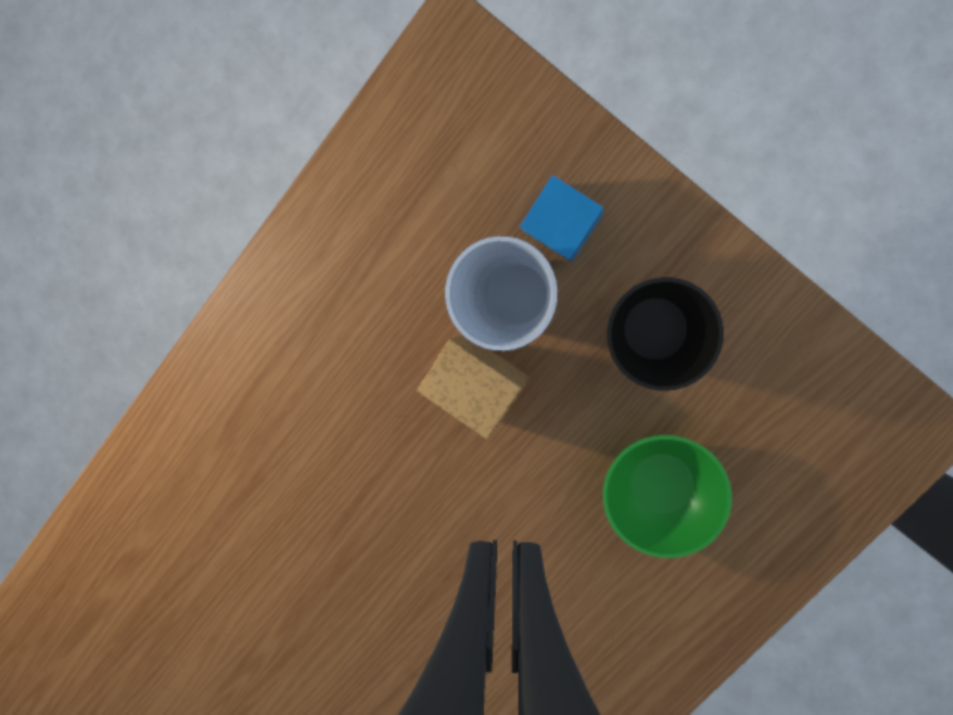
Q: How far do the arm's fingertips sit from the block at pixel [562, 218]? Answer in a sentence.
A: Right now, the block at pixel [562, 218] is 13.7 inches from the gripper tips.
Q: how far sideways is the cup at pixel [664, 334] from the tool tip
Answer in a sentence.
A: I need to move sideways to line up with the cup at pixel [664, 334], and the move is 4.8 inches right.
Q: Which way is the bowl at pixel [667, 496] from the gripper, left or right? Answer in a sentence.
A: Aligning the TCP with the bowl requires a shift to the right.
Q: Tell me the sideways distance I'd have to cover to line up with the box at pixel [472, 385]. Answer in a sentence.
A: The lateral offset of the box at pixel [472, 385] from the gripper fingertips is 1.1 inches left.
